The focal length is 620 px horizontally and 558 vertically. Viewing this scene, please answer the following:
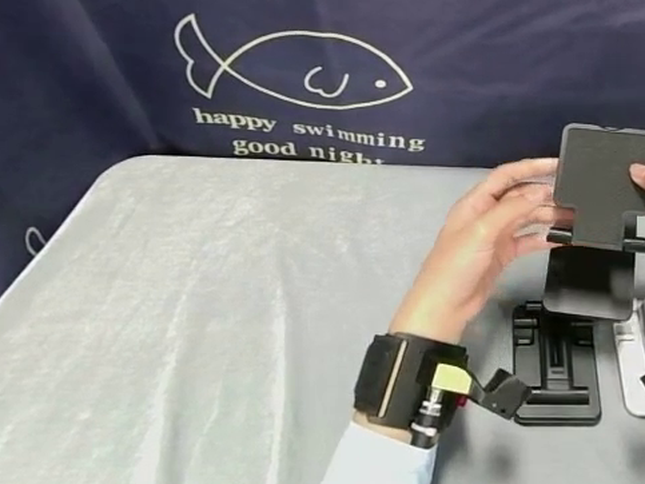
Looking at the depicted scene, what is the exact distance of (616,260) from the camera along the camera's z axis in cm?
46.9

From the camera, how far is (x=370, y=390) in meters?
0.407

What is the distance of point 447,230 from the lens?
417mm

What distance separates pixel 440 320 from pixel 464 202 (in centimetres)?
9.1

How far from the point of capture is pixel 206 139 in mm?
784

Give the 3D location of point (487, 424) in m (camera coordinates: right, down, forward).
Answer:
(0.129, 0.160, 0.497)

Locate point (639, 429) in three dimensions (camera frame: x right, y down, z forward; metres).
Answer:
(0.244, 0.166, 0.464)

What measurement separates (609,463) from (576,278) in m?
0.154

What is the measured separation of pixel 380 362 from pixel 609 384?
0.702 feet

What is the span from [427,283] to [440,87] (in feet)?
0.868

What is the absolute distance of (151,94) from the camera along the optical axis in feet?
2.478

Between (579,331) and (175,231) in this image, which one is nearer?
(579,331)

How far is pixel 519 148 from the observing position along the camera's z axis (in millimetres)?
623

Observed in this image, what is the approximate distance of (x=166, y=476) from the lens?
1.743ft

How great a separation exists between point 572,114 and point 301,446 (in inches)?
15.68

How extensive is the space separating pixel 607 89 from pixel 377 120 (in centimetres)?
24.1

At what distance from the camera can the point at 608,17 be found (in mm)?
462

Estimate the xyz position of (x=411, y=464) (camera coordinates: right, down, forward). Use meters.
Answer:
(0.055, 0.146, 0.391)

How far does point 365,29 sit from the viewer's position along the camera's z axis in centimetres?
55.0
